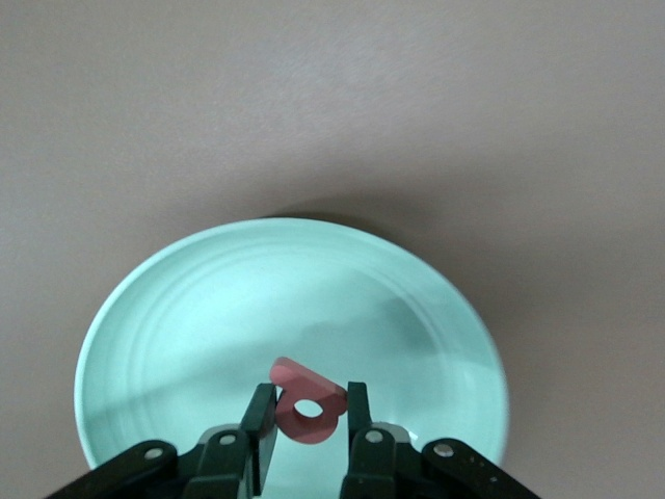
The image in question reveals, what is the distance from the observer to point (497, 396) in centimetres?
18.0

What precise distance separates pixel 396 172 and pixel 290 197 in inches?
1.95

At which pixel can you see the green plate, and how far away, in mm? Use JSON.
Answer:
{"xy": [187, 312], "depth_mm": 193}

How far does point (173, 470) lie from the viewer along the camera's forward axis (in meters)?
0.108

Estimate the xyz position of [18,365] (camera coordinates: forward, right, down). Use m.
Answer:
(0.207, -0.165, 0.058)

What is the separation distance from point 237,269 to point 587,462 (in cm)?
21.6

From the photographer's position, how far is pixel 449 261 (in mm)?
192

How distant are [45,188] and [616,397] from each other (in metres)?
0.303

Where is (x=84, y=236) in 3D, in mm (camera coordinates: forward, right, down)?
(190, -119, -8)

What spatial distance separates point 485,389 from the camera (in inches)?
7.24

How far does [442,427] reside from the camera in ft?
0.668

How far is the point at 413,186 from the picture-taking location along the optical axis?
18.3 cm

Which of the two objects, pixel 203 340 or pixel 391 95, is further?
pixel 203 340

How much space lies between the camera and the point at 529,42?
0.553 ft

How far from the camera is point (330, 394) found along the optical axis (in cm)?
14.8

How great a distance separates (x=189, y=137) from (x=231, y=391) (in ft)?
0.411
